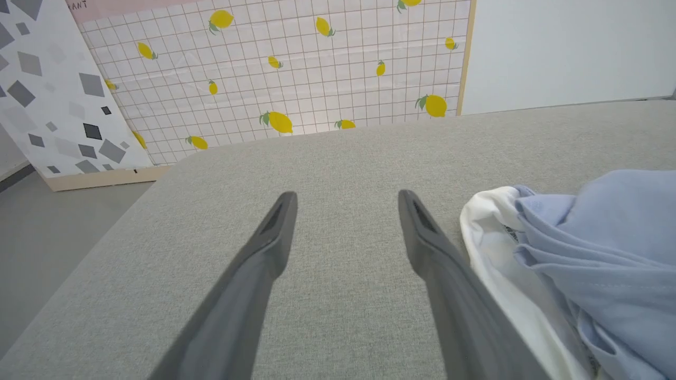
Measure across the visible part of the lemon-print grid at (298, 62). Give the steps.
Physical span ≈ 124.0 cm
Edges: (113, 94), (465, 34)
Apparent span = √((465 - 113)² + (94 - 34)²) = 357 px
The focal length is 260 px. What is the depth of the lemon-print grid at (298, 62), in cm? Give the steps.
Distance = focal length × physical span / apparent span = 260 × 124.0 / 357 = 90.3 cm
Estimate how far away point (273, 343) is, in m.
0.184
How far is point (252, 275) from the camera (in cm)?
7.0
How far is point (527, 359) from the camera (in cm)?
4.8
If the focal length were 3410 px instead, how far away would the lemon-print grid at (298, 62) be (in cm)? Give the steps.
Distance = focal length × physical span / apparent span = 3410 × 124.0 / 357 = 1184.4 cm
